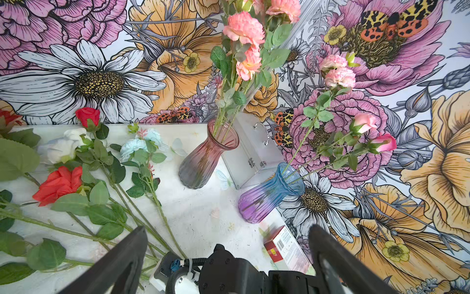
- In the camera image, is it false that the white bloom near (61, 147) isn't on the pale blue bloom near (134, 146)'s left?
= yes
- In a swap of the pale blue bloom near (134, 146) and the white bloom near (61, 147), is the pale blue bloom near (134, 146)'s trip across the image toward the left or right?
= left
